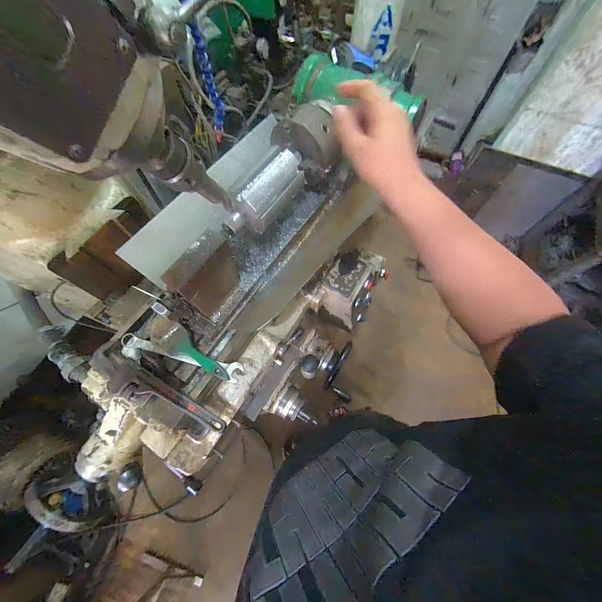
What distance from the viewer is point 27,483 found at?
41.61 inches

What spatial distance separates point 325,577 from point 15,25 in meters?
0.44

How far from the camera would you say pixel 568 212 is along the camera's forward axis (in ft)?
6.58

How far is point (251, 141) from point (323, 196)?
27.4 cm

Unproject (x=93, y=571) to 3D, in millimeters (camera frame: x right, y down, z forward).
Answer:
(-981, 1278, 1213)

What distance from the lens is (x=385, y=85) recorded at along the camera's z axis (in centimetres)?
65.0

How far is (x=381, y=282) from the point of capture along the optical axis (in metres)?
1.72

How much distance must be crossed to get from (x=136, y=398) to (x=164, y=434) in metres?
0.11

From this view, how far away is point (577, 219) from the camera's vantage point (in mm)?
1934

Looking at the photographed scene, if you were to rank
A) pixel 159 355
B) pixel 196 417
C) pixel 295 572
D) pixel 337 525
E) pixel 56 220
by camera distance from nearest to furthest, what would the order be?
pixel 295 572, pixel 337 525, pixel 196 417, pixel 159 355, pixel 56 220

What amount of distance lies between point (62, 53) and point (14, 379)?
2.05m

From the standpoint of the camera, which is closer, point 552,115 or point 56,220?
point 56,220

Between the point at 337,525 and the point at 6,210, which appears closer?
the point at 337,525

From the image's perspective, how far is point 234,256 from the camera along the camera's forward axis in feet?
2.16

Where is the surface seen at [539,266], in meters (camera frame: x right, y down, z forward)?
(1.792, -0.261, 1.925)

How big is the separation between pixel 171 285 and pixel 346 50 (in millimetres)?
1393

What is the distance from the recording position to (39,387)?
152.9 cm

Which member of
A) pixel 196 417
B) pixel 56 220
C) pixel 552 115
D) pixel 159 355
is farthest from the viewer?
pixel 552 115

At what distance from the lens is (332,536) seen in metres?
0.28

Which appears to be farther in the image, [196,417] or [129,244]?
[129,244]

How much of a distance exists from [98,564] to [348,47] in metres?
2.70

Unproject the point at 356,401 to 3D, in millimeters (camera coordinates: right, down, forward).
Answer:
(338, 611, 1565)

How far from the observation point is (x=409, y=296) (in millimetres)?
1622
